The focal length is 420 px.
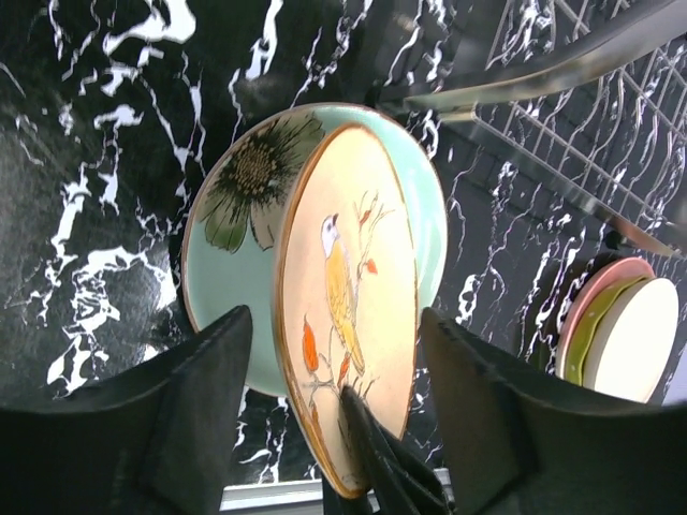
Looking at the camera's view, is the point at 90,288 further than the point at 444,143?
No

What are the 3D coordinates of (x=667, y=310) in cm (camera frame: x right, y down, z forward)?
(39.9, 6.1, 51.3)

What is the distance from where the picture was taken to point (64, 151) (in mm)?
210

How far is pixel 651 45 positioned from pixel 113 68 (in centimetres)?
24.4

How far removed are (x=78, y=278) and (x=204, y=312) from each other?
6.9 cm

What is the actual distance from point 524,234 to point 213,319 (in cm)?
30.9

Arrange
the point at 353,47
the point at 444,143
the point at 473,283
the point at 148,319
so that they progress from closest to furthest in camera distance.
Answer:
the point at 148,319, the point at 353,47, the point at 444,143, the point at 473,283

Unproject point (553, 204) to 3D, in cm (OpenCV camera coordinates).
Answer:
(21.3, -5.8, 42.5)

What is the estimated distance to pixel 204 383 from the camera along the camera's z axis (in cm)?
9.4

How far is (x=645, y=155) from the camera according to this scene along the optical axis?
495mm

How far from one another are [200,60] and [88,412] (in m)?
0.228

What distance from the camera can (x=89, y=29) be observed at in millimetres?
203

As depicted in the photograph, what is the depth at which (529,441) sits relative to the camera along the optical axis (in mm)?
66

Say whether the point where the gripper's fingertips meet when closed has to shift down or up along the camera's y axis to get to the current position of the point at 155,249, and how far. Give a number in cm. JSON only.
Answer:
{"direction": "up", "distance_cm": 2.6}

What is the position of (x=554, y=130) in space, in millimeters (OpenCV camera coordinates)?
(201, -126, 399)

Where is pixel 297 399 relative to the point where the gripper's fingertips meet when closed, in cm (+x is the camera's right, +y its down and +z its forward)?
(-1.7, 3.6, 1.8)

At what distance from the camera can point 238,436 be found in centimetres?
30.1

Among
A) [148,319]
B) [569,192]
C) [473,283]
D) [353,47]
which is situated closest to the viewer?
[148,319]

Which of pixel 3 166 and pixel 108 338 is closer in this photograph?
pixel 3 166

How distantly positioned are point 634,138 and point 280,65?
17.02 inches

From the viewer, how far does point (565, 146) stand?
0.413m

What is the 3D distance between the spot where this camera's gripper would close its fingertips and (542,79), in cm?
14.1

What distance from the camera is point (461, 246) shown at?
37.1 cm

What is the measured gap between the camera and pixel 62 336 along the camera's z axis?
0.749 feet

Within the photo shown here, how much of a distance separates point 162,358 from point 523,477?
0.250 ft

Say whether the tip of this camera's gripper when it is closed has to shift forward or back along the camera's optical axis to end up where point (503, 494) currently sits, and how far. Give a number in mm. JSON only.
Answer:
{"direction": "back", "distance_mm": 72}

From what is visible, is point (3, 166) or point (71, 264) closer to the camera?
point (3, 166)
